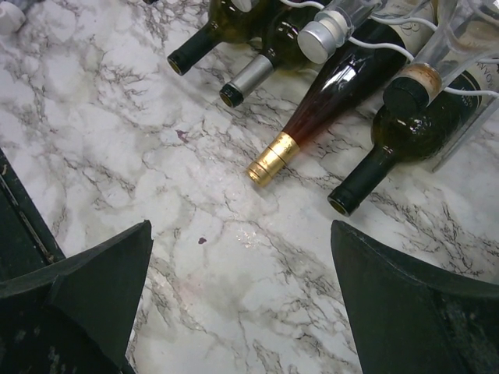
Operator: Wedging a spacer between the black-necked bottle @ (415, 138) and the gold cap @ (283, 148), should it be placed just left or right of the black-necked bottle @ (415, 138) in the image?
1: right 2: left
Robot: 2
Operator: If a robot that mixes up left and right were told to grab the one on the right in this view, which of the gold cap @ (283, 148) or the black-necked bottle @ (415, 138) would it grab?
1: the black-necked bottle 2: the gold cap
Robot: 2
